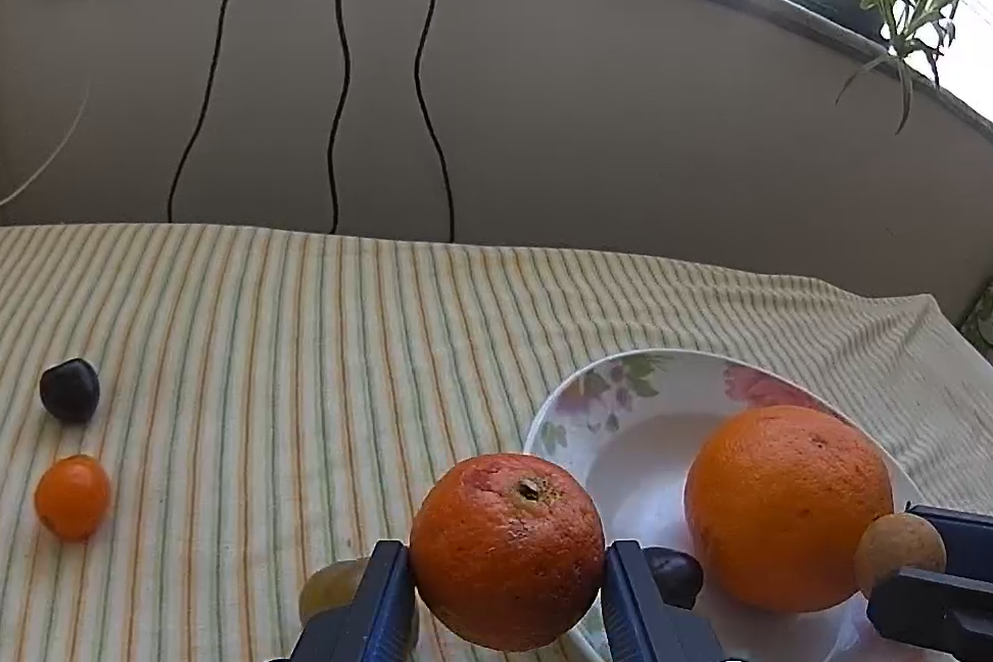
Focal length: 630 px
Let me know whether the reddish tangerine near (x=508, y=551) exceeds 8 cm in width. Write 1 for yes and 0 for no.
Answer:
0
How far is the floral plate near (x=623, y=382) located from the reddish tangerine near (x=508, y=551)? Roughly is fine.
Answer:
That's roughly 15 cm.
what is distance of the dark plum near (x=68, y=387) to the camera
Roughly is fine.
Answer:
19 cm or so.
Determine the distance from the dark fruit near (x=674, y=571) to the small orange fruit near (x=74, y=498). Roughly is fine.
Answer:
Looks like 18 cm.
